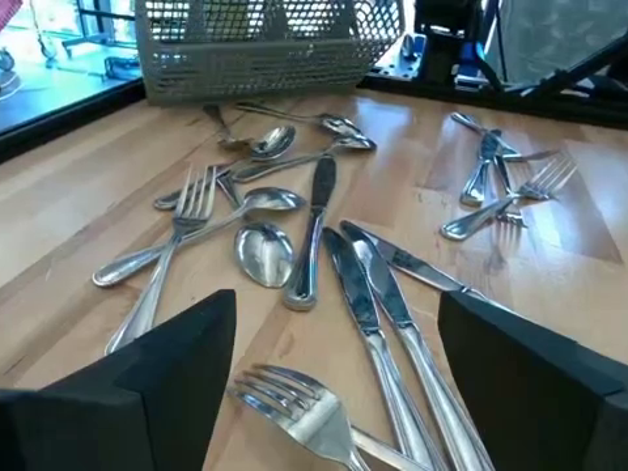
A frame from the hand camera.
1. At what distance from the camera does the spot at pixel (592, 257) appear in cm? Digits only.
34.0
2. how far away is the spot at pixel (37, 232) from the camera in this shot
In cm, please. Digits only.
32.9
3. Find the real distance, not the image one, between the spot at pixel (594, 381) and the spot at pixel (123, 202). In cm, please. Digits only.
37.8
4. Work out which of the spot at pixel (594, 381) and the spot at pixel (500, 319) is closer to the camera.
spot at pixel (594, 381)
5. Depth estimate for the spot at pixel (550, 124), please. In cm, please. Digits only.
59.1
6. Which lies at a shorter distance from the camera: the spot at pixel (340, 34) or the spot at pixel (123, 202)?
spot at pixel (123, 202)
